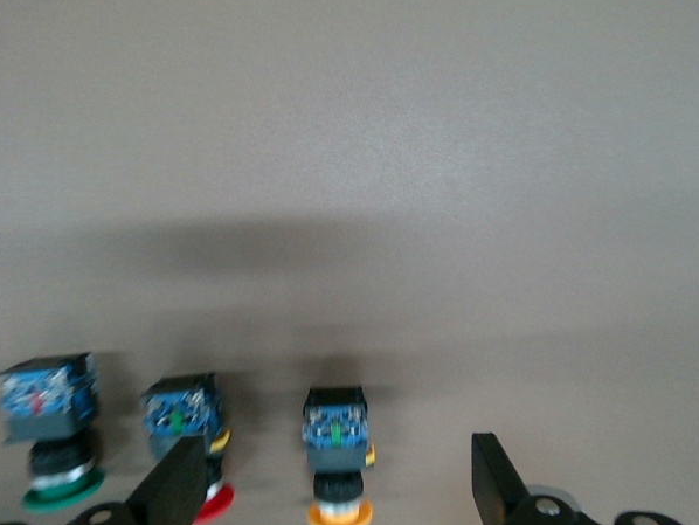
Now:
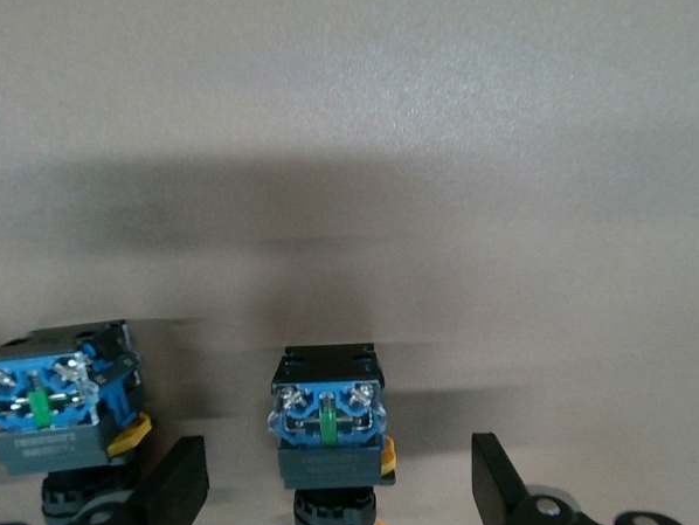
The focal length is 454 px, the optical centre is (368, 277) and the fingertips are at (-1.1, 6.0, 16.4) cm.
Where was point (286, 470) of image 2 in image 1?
[311, 461]
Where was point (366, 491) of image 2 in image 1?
[357, 473]
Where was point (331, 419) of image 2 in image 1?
[337, 430]
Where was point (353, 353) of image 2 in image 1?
[349, 391]
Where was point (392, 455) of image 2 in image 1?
[372, 452]
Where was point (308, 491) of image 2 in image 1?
[323, 474]
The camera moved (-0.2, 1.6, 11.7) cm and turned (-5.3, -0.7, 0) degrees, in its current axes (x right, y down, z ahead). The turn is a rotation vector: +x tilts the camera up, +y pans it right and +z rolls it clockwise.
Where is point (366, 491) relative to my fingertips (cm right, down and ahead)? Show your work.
In image 1: (357, 473)
Lens distortion: small
With the camera's turn undone = (357, 473) rotated by (5.3, 0.7, 0) degrees = (363, 425)
Shift in y = 425 - 491 = -66 px
Pixels from centre = 425 - 277 = 148 px
Depth = (focal length · move down - pixels from centre · move ahead) / shift = (454 · 1.6 - 148 · 11.7) / (-66) = (726.4 - 1731.6) / (-66) = -1005.2 / (-66) = 15.2 cm
Right of the camera = (x - centre x) · depth / focal length = (366 - 368) · 15.2 / 454 = -0.1 cm
Down from the camera = (y - centre y) · depth / focal length = (491 - 277) · 15.2 / 454 = 7.2 cm
From the fingertips = (right, down, depth) - fingertips = (-0.1, 7.2, 15.2) - (-1.1, 6.0, 16.4) = (1.0, 1.2, -1.2) cm
Between the fingers? maybe
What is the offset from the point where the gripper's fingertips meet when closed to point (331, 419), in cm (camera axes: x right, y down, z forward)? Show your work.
In image 1: (337, 430)
Lens distortion: small
With the camera's turn undone = (337, 430) rotated by (5.3, 0.7, 0) degrees = (343, 384)
Shift in y = 384 - 419 = -35 px
Pixels from centre = 384 - 277 = 107 px
Depth = (focal length · move down - pixels from centre · move ahead) / shift = (454 · 1.6 - 107 · 11.7) / (-35) = (726.4 - 1251.9) / (-35) = -525.5 / (-35) = 15.0 cm
Right of the camera = (x - centre x) · depth / focal length = (331 - 368) · 15.0 / 454 = -1.2 cm
Down from the camera = (y - centre y) · depth / focal length = (419 - 277) · 15.0 / 454 = 4.7 cm
From the fingertips = (right, down, depth) - fingertips = (-1.2, 4.7, 15.0) - (-1.1, 6.0, 16.4) = (-0.1, -1.3, -1.4) cm
Between the fingers? maybe
